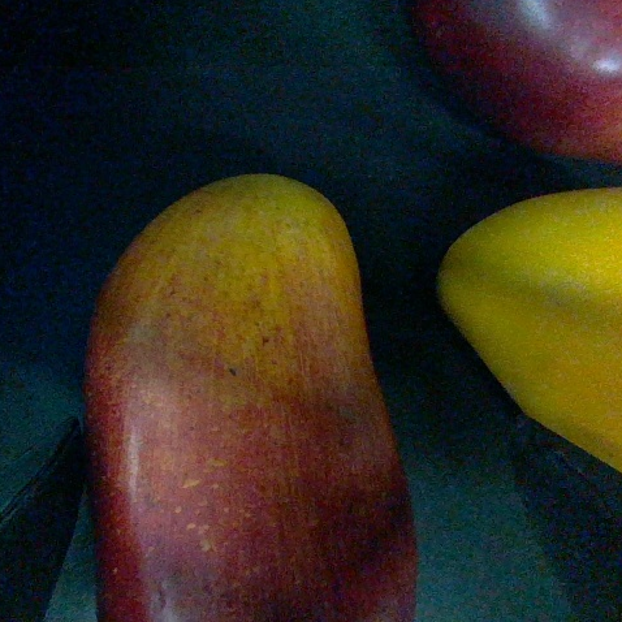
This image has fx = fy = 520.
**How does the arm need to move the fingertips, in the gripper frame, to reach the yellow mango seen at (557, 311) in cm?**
right 5.3 centimetres / up 2.0 centimetres / forward 1.2 centimetres

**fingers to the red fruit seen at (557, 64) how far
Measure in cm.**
9.7 centimetres

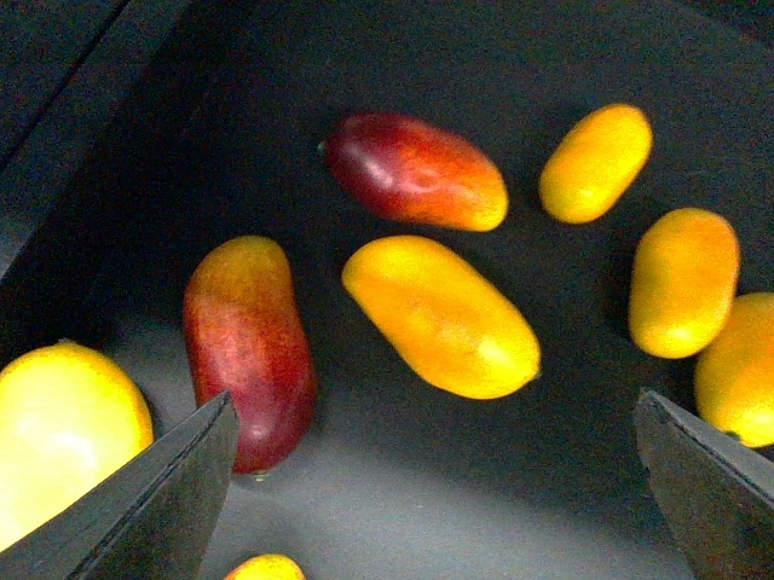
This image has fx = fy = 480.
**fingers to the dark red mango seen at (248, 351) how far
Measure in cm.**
14.2 centimetres

